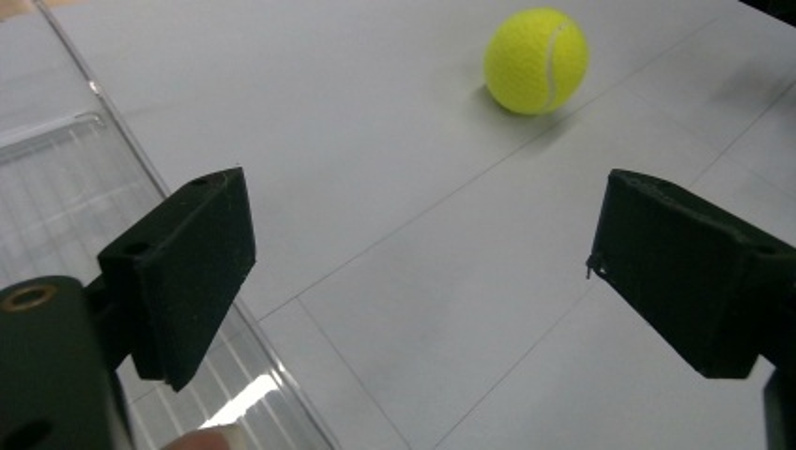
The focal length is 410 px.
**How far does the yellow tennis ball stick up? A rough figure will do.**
Approx. 64 millimeters

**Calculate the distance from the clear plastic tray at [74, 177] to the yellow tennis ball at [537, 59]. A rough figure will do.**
Approx. 268 millimeters

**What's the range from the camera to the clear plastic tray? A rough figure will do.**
Approx. 212 millimeters

